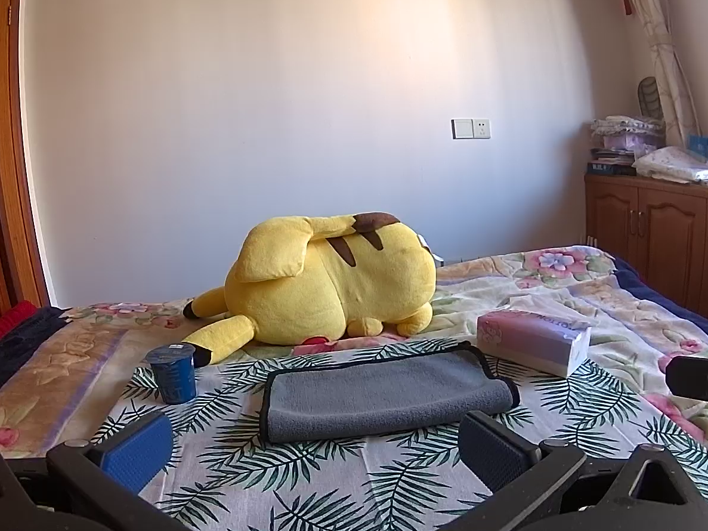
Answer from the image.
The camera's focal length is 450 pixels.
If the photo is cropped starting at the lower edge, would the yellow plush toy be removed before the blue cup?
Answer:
No
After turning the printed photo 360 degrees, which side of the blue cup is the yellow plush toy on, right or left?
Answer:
Right
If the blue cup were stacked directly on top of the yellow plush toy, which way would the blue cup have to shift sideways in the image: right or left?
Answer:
Right
